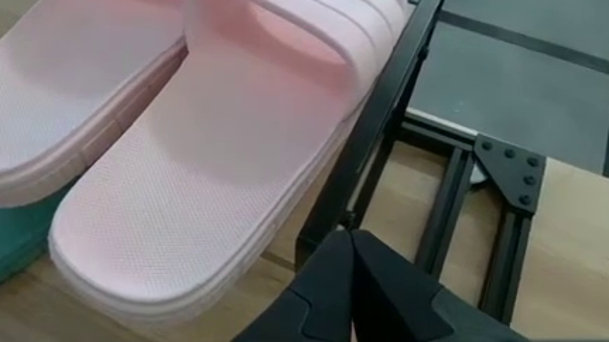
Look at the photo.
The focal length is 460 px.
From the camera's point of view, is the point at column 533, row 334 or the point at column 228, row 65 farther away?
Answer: point at column 533, row 334
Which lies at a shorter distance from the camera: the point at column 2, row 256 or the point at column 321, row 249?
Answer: point at column 321, row 249
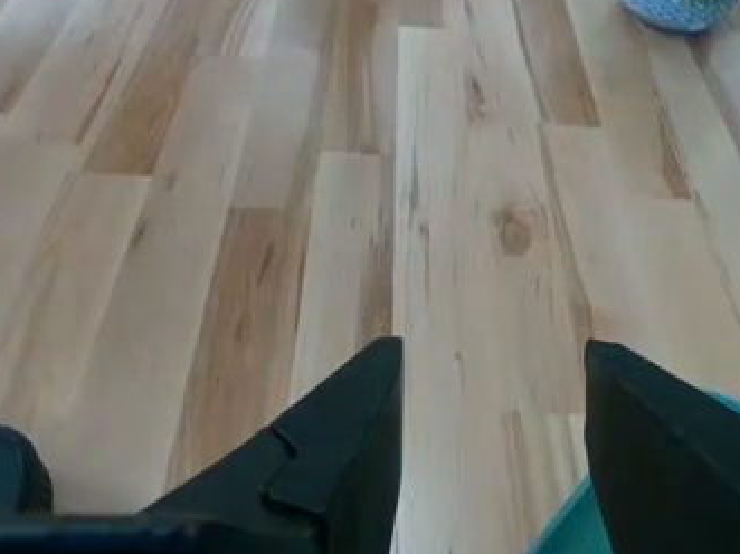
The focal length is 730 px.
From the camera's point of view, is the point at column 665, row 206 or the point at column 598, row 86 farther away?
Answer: point at column 598, row 86
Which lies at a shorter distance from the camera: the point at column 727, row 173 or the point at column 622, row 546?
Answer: point at column 622, row 546
